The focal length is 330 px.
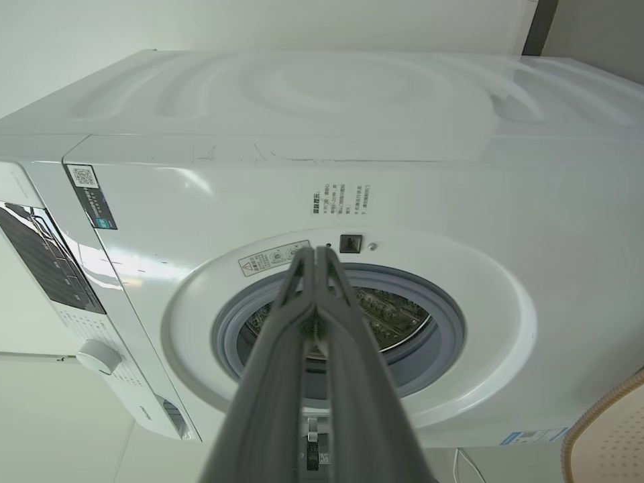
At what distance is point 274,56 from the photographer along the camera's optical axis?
594 mm

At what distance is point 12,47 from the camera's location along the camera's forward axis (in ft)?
2.24

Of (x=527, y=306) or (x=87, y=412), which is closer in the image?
(x=527, y=306)

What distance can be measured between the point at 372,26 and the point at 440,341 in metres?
0.67

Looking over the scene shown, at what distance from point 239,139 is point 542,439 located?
787 millimetres

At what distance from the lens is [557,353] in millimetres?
447

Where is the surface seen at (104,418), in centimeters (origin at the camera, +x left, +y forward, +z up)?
(79.8, 117.2, -64.9)

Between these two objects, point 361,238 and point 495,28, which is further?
point 495,28

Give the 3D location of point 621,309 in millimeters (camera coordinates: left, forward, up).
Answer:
(-356, 394, -81)

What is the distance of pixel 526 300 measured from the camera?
0.39 m

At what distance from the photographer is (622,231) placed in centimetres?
31.7

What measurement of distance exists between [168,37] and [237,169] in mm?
646

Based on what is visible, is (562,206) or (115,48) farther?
(115,48)

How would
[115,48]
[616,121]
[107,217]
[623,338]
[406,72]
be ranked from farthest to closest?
[115,48] → [406,72] → [623,338] → [616,121] → [107,217]

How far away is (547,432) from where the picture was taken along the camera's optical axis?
0.63 metres

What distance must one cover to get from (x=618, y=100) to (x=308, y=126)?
1.423 feet

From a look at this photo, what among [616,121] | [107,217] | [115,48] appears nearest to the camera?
[107,217]

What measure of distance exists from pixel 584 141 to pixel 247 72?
0.44 metres

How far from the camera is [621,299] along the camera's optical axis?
0.38 metres

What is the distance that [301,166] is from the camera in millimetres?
266

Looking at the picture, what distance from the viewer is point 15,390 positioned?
4.094ft

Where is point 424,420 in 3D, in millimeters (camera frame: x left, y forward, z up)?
(-179, 585, -314)

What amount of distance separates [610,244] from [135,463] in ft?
4.50
